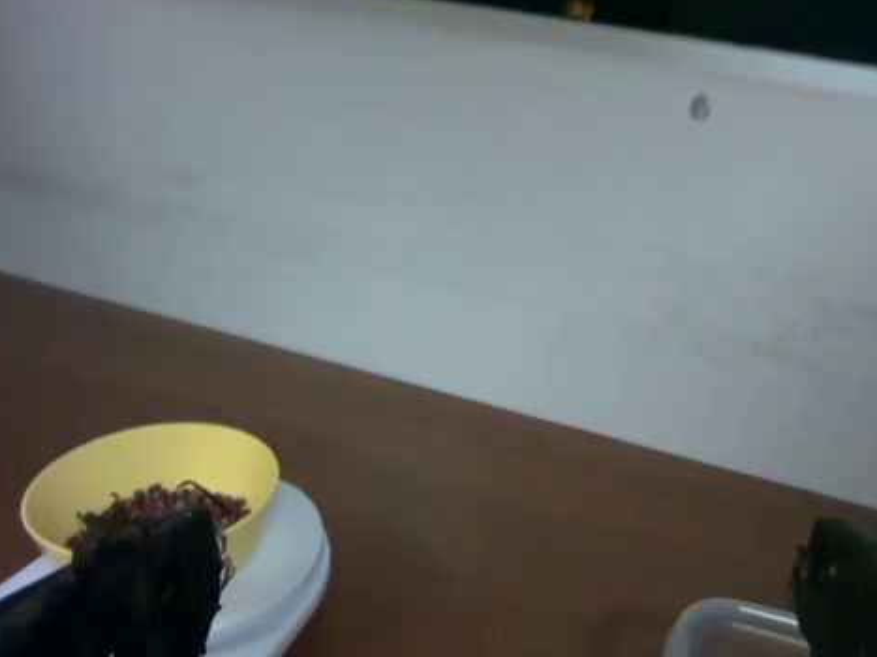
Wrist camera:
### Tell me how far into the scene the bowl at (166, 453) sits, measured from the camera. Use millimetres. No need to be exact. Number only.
376

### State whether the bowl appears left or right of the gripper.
left

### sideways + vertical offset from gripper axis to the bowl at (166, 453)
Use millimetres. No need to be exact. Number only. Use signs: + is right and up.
(-219, -161)

